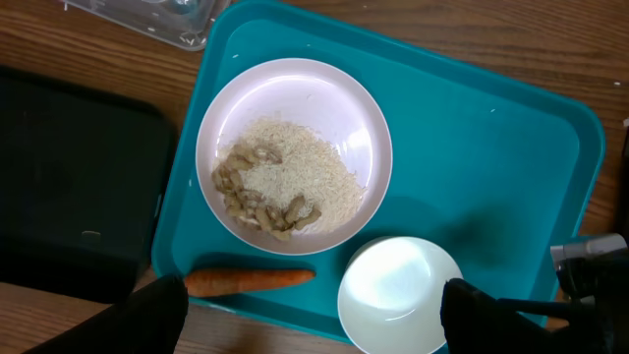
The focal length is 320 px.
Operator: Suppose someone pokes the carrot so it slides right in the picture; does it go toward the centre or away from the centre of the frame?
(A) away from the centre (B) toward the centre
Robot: (B)
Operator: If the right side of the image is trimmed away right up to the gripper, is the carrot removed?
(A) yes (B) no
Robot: (B)
